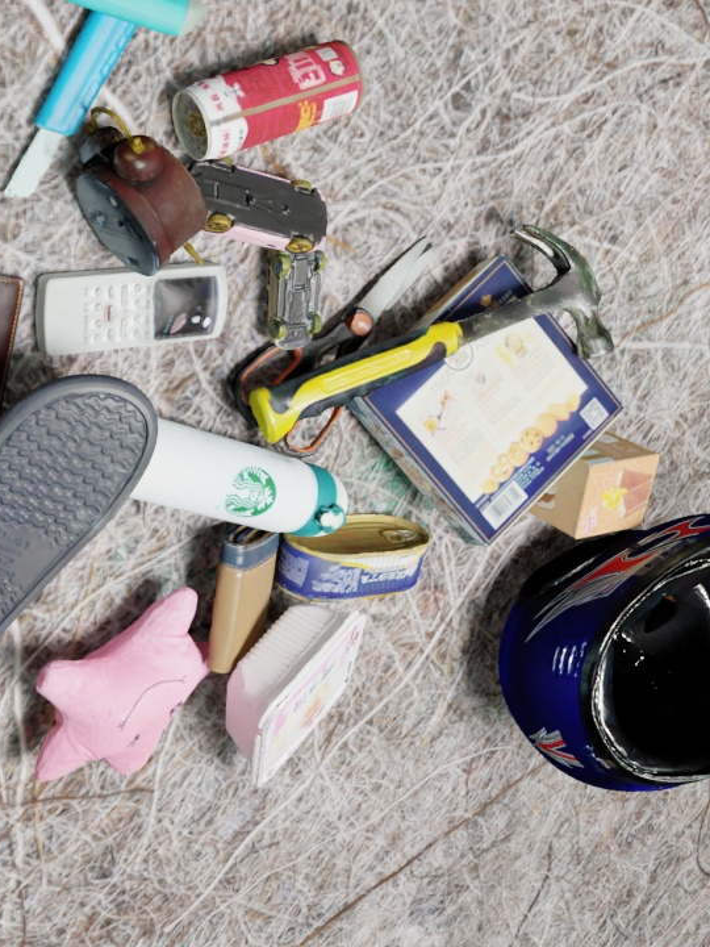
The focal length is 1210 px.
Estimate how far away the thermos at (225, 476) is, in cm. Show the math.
Edge pixels: (149, 461), (345, 516)
Real span across the view ≈ 16.2 cm
Span in pixels = √((345 − 149)² + (516 − 461)²) = 204 px
Distance = focal length × real span / span in pixels = 1210 × 16.2 / 204 = 96.1 cm
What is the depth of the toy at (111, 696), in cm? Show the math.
Edge pixels: (35, 771), (209, 670)
Real span across the view ≈ 16.5 cm
Span in pixels = √((209 − 35)² + (771 − 670)²) = 201 px
Distance = focal length × real span / span in pixels = 1210 × 16.5 / 201 = 99.3 cm
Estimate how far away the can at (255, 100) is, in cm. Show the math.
Edge pixels: (174, 131), (360, 68)
Real span across the view ≈ 13.9 cm
Span in pixels = √((360 − 174)² + (131 − 68)²) = 196 px
Distance = focal length × real span / span in pixels = 1210 × 13.9 / 196 = 85.8 cm
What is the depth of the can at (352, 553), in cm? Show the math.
Edge pixels: (277, 557), (424, 557)
Real span across the view ≈ 13.0 cm
Span in pixels = 424 − 277 = 147 px
Distance = focal length × real span / span in pixels = 1210 × 13.0 / 147 = 107.0 cm
